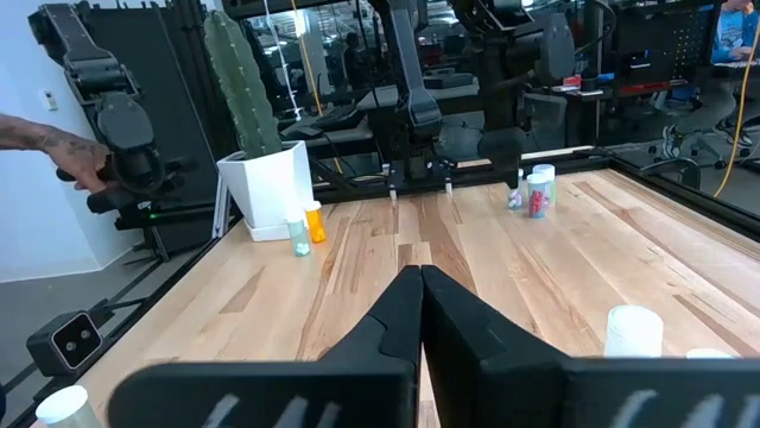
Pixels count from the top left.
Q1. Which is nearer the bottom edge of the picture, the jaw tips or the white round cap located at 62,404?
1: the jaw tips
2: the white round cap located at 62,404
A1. 2: the white round cap located at 62,404

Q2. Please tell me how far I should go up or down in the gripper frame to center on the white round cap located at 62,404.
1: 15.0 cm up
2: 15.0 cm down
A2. 2: 15.0 cm down

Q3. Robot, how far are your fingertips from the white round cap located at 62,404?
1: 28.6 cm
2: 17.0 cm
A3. 1: 28.6 cm

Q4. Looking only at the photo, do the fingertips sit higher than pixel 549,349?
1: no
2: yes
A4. 2: yes

